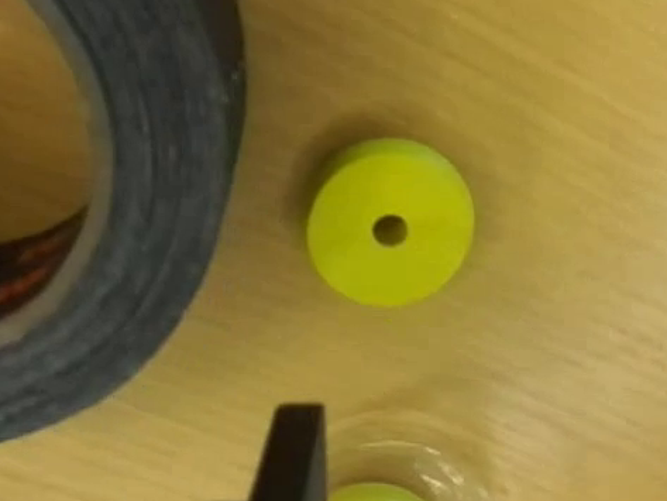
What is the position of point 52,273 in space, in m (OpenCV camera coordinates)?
(-0.049, 0.004, 0.187)

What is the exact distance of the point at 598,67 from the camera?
21.6cm

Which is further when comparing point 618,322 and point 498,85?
point 618,322

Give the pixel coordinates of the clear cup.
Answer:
[461, 484]

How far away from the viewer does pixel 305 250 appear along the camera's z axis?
0.23m

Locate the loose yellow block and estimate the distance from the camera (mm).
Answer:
(389, 261), 222 mm

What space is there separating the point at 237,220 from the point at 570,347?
3.32 inches

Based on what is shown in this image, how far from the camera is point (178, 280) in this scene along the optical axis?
0.603ft

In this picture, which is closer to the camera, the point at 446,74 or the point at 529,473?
the point at 446,74

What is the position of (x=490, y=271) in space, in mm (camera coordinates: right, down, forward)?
(36, 5, 235)

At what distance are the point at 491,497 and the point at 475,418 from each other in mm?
25

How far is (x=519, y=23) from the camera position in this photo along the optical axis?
0.21 metres

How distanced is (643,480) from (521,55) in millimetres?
117

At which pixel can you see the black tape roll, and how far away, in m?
(175,126), 0.171 m

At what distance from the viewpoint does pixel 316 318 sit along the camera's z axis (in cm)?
24.0

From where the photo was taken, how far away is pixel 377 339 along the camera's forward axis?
0.24 metres

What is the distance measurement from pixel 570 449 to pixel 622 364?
2.7cm

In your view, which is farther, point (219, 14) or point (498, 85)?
point (498, 85)

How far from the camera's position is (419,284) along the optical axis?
224 mm

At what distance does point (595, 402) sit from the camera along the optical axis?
0.821 ft
